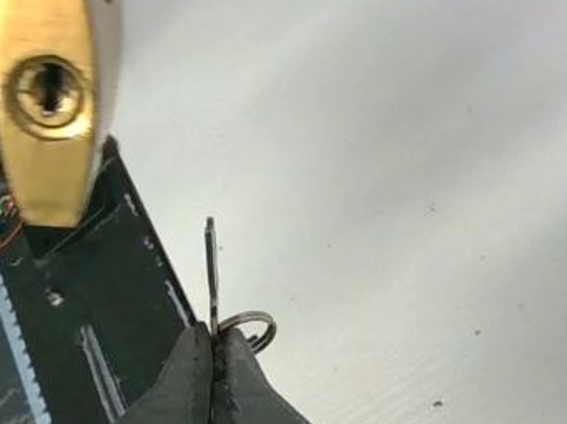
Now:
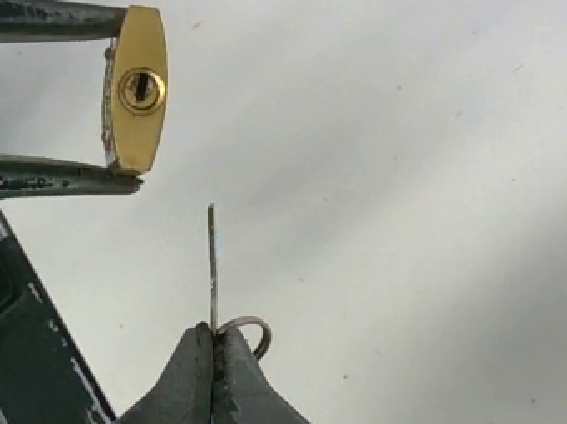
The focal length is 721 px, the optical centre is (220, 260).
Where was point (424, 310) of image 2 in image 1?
out of view
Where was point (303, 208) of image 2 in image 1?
[442, 119]
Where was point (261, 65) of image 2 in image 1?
out of view
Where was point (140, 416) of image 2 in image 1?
on the gripper
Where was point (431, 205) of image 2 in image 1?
out of view
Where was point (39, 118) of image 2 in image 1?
[139, 2]
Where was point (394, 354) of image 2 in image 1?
[544, 312]
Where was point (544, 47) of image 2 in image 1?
out of view
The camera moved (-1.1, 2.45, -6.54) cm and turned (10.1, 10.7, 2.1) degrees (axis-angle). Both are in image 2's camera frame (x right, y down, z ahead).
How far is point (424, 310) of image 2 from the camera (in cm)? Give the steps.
Match in image 1: out of view, so can't triangulate
Depth by eye ≈ 40.5 cm
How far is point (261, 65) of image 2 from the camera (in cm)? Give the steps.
Match in image 1: out of view, so can't triangulate
Depth by eye ≈ 50.4 cm
